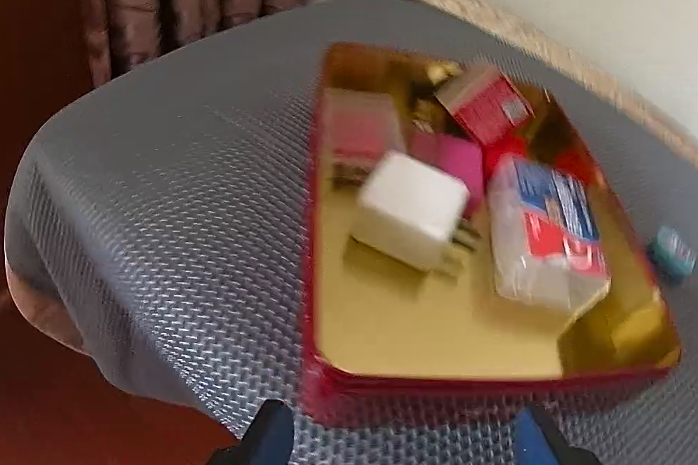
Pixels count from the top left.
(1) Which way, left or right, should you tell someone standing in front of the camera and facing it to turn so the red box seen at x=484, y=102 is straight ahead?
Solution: left
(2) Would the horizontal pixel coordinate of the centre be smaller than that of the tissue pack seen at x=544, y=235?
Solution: yes
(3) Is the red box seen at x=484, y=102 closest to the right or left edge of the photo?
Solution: right
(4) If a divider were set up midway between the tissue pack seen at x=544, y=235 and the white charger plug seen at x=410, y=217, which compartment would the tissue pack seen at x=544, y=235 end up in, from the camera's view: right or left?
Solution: right
